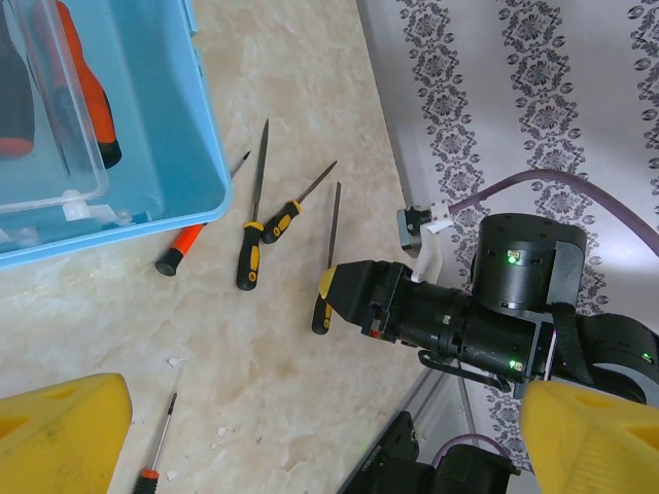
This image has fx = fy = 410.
To move the blue tool box @ (170, 182) farther from the frame's centre, would a left or right pan of the camera help?
(A) left (B) right
B

Looking from the camera, should the label 'the black-and-orange screwdriver @ (278, 225) is on the left of the black-orange screwdriver @ (168, 262)' be rejected?
(A) no (B) yes
B

Would a gripper entering from the right border of the photo reach the black-orange screwdriver @ (168, 262) sooner than one entering from the left border?
(A) yes (B) no
B

From the viewpoint of someone looking back toward the camera, is the blue tool box @ (170, 182) on their left or right?
(A) left (B) right
B

